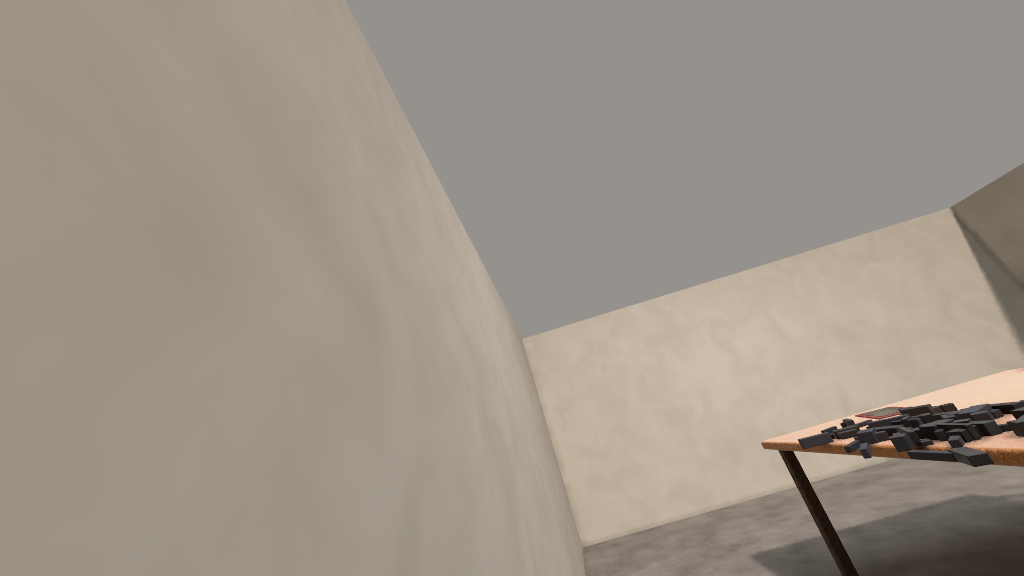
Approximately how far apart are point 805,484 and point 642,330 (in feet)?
8.67

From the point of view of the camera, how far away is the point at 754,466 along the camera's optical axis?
4060 millimetres

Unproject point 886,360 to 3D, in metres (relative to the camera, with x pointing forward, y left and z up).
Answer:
(4.240, -4.249, -0.823)

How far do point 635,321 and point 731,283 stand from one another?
1.33 metres

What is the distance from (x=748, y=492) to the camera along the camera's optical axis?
398.4cm

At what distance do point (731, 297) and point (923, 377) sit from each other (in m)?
2.05

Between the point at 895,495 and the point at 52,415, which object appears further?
the point at 895,495

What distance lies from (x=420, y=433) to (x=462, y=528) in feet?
0.74

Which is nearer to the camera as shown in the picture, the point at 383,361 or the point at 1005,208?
the point at 383,361

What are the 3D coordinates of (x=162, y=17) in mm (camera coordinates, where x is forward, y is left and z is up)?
(360, 337, 261)

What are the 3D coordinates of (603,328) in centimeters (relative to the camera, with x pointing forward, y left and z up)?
(485.5, -118.9, -52.6)

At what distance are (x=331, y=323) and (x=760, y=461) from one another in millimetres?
4987

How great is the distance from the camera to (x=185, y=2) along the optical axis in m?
0.40

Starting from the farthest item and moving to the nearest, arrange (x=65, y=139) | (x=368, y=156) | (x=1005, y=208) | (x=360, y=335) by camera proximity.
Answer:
(x=1005, y=208), (x=368, y=156), (x=360, y=335), (x=65, y=139)

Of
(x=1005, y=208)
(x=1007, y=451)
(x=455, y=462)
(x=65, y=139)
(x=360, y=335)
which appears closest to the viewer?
(x=65, y=139)

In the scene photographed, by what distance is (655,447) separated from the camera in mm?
4269

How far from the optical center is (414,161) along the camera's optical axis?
4.561ft

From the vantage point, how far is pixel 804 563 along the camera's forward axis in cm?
235.2

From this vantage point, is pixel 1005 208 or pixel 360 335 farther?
pixel 1005 208

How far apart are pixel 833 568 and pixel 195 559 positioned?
127.00 inches

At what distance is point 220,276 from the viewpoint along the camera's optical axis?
1.092ft

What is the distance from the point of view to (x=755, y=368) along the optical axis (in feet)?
14.48

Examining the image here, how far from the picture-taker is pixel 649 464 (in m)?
4.22
